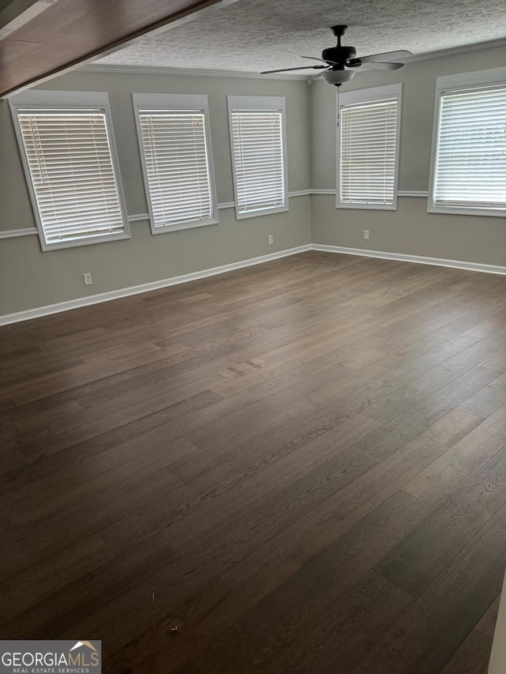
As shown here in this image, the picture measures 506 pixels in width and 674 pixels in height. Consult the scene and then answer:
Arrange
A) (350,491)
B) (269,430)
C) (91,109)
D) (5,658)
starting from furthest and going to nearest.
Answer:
(91,109) → (269,430) → (350,491) → (5,658)

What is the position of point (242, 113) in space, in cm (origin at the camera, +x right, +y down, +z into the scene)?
(-15, -307, 611)

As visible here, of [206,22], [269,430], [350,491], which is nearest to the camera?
[350,491]

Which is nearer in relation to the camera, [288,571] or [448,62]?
[288,571]

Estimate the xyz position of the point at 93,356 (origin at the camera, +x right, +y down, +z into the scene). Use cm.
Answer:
(-142, 18, 396)

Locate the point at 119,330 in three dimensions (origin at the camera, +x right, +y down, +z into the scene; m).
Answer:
(-1.35, -0.06, 4.54)

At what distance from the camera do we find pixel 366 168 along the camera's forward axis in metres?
6.51

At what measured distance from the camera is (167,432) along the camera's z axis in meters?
2.76

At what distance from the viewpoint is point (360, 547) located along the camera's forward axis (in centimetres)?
187

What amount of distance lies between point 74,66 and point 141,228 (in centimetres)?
268

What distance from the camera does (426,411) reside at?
282 cm

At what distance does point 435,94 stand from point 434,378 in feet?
13.6

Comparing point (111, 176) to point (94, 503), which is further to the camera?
point (111, 176)

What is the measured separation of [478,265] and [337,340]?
2.94m

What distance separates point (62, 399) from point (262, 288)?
302cm

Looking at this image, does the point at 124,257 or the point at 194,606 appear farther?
the point at 124,257

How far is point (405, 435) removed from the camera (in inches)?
102

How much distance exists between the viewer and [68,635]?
156 cm

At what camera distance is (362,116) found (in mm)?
6352

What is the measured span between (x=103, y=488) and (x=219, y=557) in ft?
2.55

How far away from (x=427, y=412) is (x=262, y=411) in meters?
1.05

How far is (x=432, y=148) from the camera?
5719 millimetres

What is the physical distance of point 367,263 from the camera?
21.3 ft
